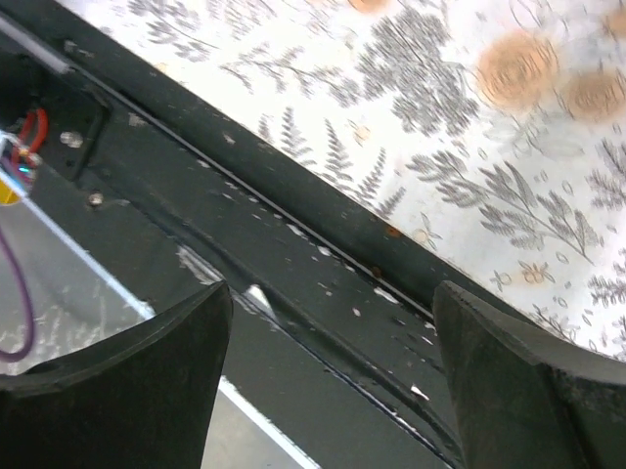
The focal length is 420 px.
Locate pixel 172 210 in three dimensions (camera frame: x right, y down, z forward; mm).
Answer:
(-105, -18, 322)

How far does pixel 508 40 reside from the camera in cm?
22.8

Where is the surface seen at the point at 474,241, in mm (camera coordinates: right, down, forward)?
(91, 4, 234)

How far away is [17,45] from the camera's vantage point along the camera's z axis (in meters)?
0.400

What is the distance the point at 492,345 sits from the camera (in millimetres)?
93

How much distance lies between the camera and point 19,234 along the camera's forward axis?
0.398 m

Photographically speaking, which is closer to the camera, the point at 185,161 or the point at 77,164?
the point at 185,161

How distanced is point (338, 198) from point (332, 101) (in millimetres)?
63

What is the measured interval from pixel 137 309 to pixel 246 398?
11.4 cm

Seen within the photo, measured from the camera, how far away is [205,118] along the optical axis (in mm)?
319

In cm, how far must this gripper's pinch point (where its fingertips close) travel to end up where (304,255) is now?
12.9

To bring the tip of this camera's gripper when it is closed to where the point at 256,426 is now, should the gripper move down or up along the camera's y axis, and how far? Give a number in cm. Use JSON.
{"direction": "down", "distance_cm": 11.1}

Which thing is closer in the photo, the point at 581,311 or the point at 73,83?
the point at 581,311

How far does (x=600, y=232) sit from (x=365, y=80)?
0.158 metres

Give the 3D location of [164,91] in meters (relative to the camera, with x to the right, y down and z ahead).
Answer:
(-0.115, -0.111, 0.334)

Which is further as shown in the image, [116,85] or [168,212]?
[116,85]

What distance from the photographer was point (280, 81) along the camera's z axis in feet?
0.944

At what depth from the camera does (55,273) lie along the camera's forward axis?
1.233ft

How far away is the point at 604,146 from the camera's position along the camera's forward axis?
20.8 cm

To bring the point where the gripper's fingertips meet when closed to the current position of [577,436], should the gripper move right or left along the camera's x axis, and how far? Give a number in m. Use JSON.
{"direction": "right", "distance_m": 0.033}

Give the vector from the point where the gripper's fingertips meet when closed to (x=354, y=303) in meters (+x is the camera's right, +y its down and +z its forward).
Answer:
(0.019, 0.023, 0.113)

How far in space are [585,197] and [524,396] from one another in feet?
0.574

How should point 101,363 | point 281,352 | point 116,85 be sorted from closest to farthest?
point 101,363 → point 281,352 → point 116,85

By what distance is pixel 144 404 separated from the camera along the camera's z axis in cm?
8.5

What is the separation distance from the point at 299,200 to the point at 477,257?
12.0cm

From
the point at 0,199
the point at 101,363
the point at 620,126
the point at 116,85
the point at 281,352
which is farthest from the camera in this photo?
the point at 0,199

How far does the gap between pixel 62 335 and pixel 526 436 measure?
1.285ft
